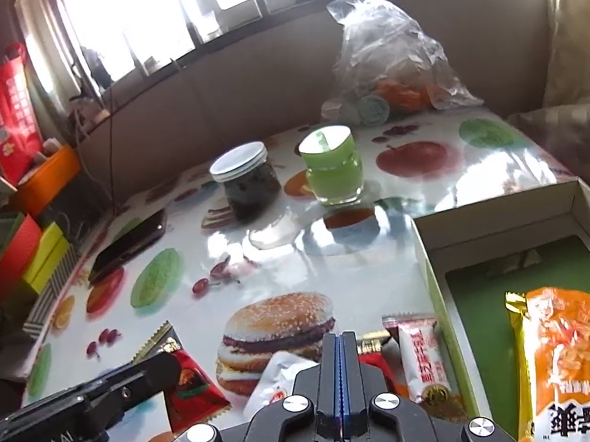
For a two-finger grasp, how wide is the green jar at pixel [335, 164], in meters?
About 0.055 meters across.
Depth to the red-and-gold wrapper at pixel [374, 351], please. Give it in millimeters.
The camera is 167 millimeters from the red-and-gold wrapper at pixel [374, 351].
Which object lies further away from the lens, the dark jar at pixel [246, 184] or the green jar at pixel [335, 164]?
The farther one is the dark jar.
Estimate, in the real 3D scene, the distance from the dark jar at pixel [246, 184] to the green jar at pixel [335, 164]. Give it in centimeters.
Somewhere around 11.2 centimeters.
